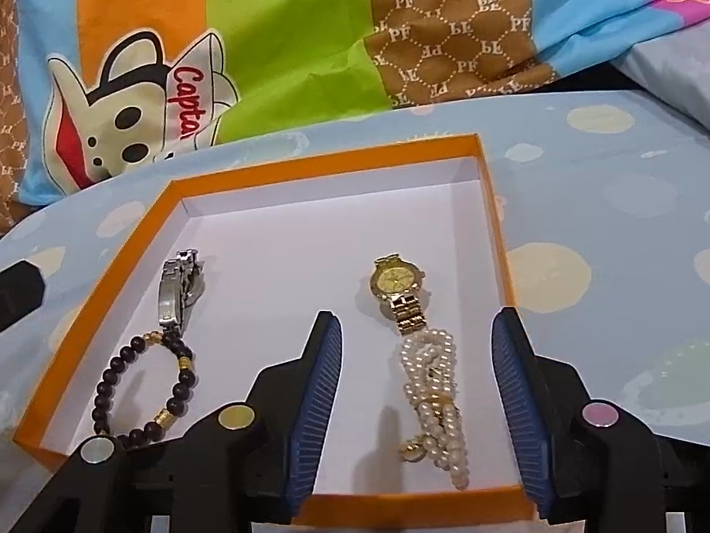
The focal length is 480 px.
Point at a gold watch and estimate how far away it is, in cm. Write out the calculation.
Location: (394, 282)
Edge pixels: (395, 254), (399, 329)
Apparent size = √((399 - 395)² + (329 - 254)²) = 75 px
True size ≈ 3.4 cm
Depth = focal length · true size / apparent size = 480 · 3.4 / 75 = 21.8 cm
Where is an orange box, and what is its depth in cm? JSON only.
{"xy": [290, 237], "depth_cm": 27.0}
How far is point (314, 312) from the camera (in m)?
0.218
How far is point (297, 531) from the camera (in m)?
0.129
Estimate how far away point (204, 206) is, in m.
0.301
